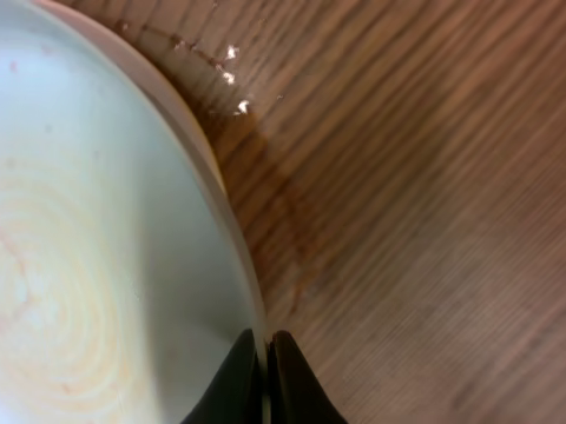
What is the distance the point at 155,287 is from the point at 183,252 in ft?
0.048

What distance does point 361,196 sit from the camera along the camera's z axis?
172 millimetres

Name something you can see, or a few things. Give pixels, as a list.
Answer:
- plate (45, 237)

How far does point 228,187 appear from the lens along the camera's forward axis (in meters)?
0.173

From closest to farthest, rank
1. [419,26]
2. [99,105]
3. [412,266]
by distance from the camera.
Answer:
[99,105] → [419,26] → [412,266]

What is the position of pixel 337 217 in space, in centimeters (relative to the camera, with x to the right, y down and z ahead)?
(2.4, 0.2, 17.5)

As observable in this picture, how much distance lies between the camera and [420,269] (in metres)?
0.179

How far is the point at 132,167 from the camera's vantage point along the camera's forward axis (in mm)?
105

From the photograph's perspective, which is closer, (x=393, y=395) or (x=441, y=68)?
(x=441, y=68)

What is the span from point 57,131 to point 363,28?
0.122 meters

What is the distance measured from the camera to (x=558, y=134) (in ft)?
0.541

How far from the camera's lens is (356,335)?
0.187 meters

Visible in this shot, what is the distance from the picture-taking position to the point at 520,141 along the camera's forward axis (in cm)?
16.6

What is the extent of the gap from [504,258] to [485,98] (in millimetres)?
72

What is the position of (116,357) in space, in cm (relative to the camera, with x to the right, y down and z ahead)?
(-5.2, 4.5, 11.6)

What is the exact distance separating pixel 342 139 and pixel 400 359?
11.1cm

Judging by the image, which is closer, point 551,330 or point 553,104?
point 553,104

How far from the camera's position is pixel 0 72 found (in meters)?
0.111
